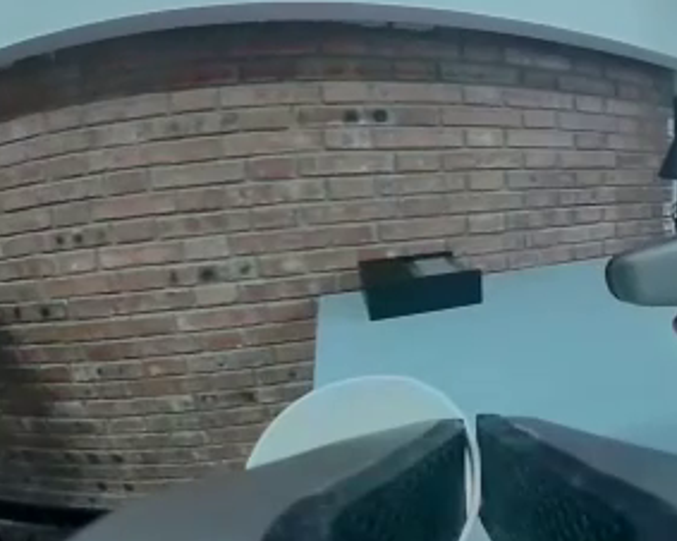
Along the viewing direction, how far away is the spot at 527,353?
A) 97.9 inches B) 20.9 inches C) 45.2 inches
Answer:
B) 20.9 inches
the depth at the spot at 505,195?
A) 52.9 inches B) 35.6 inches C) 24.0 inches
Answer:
B) 35.6 inches
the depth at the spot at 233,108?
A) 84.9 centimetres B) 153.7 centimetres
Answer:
A) 84.9 centimetres
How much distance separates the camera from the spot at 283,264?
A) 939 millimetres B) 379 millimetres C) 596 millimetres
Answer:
A) 939 millimetres
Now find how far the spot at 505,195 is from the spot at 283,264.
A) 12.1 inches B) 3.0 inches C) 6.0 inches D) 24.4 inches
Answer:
D) 24.4 inches
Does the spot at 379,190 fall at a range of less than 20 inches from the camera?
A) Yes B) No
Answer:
B) No
